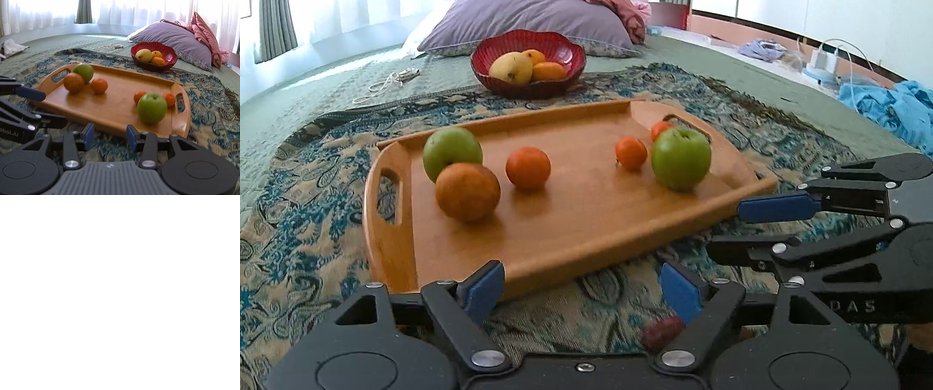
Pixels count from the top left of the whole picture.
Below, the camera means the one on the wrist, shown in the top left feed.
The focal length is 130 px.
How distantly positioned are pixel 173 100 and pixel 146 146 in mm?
242

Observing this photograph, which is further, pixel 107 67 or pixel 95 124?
pixel 107 67

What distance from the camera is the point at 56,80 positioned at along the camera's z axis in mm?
348

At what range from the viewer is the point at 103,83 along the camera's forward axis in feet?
1.02

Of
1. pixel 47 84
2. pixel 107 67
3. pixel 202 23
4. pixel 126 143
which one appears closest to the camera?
pixel 126 143

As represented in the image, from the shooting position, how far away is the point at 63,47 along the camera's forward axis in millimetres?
816

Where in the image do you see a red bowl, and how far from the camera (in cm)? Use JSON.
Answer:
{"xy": [170, 56], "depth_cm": 56.6}

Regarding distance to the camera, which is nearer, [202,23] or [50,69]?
[50,69]

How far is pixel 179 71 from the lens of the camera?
0.56 m

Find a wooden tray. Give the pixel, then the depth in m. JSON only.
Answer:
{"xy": [112, 106], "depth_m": 0.291}

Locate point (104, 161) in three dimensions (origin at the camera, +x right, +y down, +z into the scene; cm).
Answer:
(-2.1, 9.7, 18.1)

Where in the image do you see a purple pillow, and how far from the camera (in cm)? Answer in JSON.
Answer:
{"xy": [174, 34], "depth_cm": 84.2}

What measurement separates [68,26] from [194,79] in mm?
1665

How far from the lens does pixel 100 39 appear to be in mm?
1166

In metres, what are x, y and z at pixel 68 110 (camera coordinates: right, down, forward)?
(-0.096, 0.024, 0.232)

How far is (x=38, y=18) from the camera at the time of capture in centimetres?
98.9

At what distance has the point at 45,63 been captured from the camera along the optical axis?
49.9 cm

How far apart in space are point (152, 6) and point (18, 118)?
1.73 m

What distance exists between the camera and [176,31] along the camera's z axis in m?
0.85

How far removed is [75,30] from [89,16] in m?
0.30
